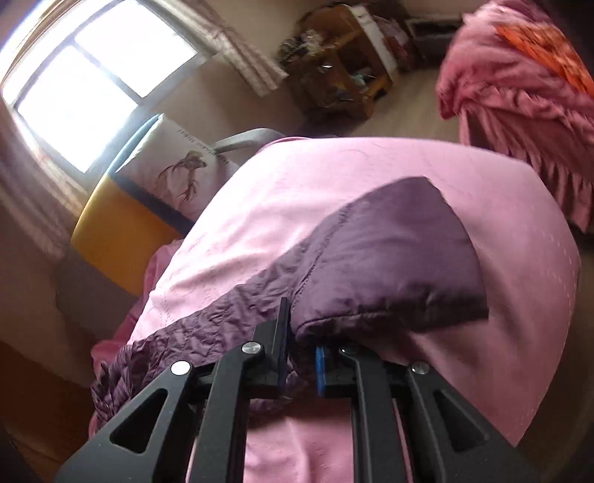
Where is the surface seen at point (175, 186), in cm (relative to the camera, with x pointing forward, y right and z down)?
(83.5, -49.7, -25.3)

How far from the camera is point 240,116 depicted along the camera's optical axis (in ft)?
4.17

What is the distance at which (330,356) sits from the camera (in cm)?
7.8

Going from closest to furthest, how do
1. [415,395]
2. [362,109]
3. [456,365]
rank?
[415,395]
[456,365]
[362,109]

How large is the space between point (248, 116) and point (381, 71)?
1.13 meters

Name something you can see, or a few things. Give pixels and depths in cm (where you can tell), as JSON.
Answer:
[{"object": "pink ruffled blanket", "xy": [520, 93]}, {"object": "pink bedspread", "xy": [297, 178]}, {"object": "cluttered wooden table", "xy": [342, 55], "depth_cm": 117.4}]

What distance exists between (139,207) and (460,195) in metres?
1.12

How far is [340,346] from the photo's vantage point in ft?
0.27

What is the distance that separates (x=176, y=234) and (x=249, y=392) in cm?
105.9

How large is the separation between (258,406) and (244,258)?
17.3 centimetres

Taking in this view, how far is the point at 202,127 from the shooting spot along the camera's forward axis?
1.17 meters

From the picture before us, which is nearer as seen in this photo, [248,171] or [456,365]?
[456,365]

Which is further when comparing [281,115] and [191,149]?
[281,115]

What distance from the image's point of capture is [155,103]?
3.229ft

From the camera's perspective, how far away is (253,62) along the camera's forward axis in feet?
3.38

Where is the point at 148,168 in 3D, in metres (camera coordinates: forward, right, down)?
(0.770, -0.614, -0.331)

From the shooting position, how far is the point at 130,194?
0.83m

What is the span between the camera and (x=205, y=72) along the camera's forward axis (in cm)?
106.9
